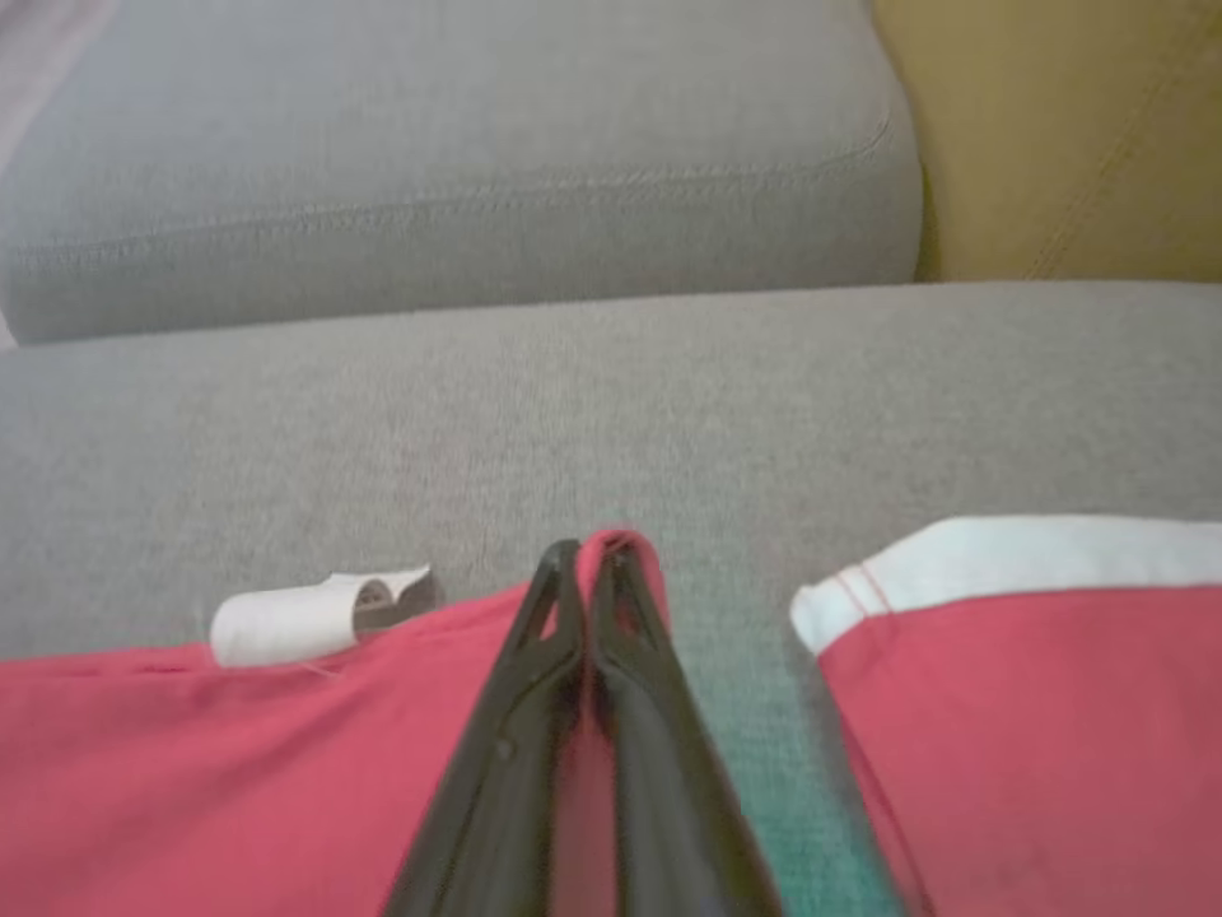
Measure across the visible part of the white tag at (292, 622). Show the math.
Actual size: about 4.5 cm
Endpoints: (210, 641), (400, 599)
Apparent size = sqrt((400 - 210)^2 + (641 - 599)^2) = 195 px
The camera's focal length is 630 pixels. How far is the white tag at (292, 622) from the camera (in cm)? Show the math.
Distance from the camera = focal length * actual size / apparent size = 630 * 4.5 / 195 = 14.5 cm
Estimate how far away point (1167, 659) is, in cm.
10.3
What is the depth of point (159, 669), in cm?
14.7
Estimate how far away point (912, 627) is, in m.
0.11
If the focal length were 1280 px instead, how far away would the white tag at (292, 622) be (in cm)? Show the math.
Distance from the camera = focal length * actual size / apparent size = 1280 * 4.5 / 195 = 29.5 cm
